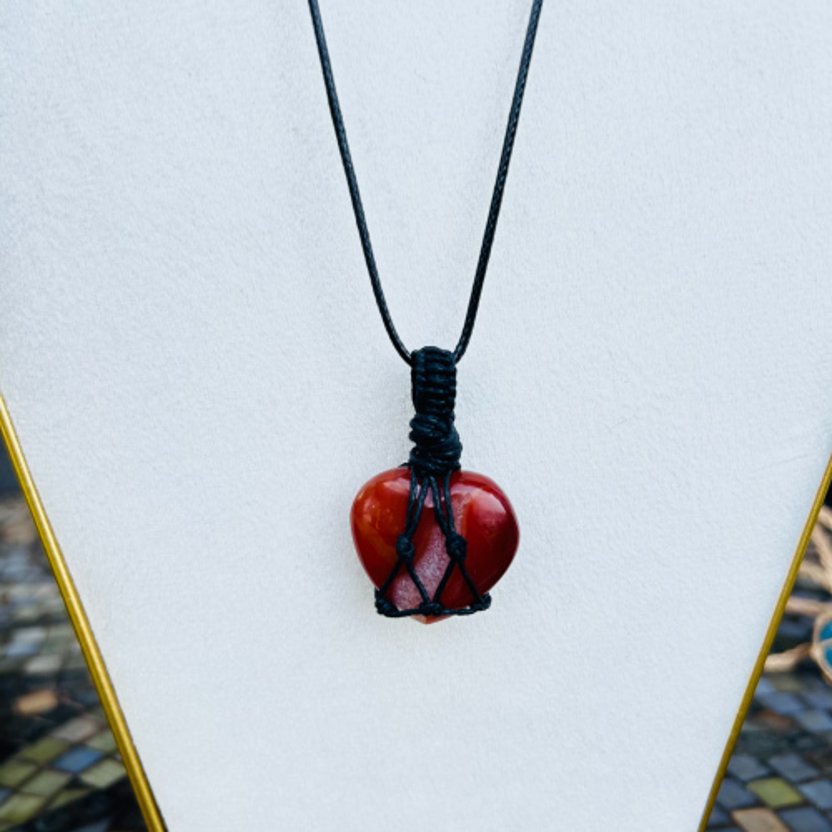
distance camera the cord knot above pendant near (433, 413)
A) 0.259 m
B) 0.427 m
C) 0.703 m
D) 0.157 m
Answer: D) 0.157 m
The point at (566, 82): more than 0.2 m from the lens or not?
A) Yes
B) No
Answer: B) No
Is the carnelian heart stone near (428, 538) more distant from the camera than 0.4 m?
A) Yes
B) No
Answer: B) No
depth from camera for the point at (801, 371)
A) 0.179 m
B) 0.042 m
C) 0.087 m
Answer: A) 0.179 m
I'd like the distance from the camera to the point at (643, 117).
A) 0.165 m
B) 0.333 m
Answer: A) 0.165 m
